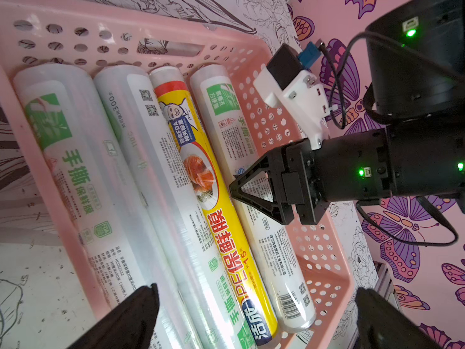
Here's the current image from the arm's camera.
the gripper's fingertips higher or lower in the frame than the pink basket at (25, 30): lower
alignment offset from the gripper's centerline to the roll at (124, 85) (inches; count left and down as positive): [+4.5, -2.9]
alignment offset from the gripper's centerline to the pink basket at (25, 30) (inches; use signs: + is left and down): [+5.6, -4.2]
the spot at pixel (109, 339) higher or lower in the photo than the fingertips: lower
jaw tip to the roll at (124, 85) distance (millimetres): 191
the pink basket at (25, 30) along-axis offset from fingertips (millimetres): 91
